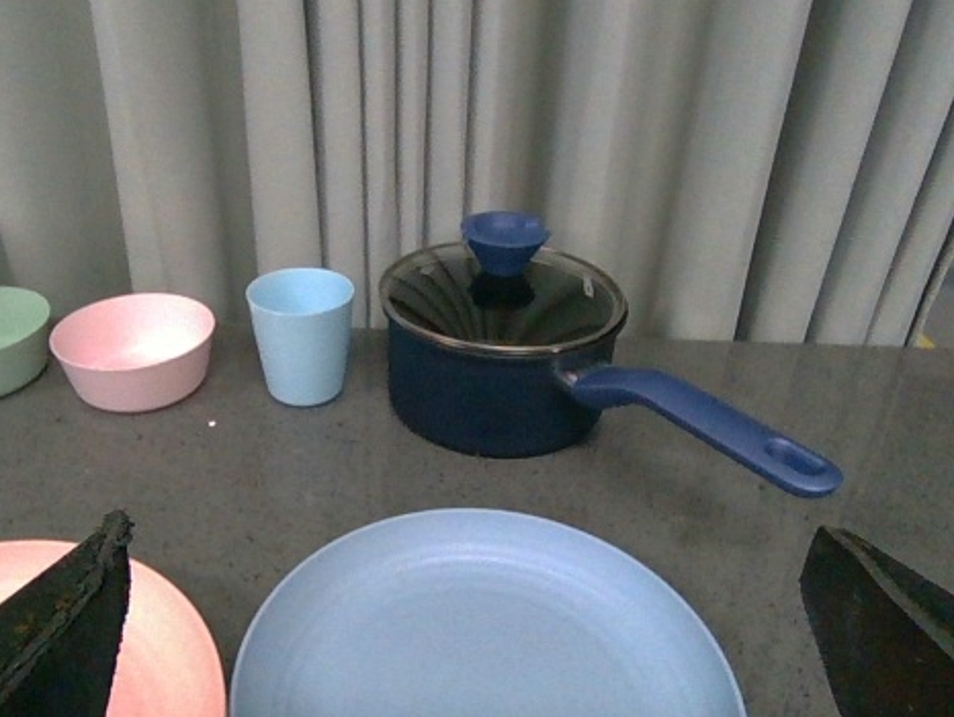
<question>Counting everything to the gripper's right as seen by the camera, is the long handle one of the things counted?
a. no
b. yes</question>
<answer>b.</answer>
<question>If the image were cropped to keep only x < width / 2, would the long handle be cut out?
a. no
b. yes</question>
<answer>b.</answer>
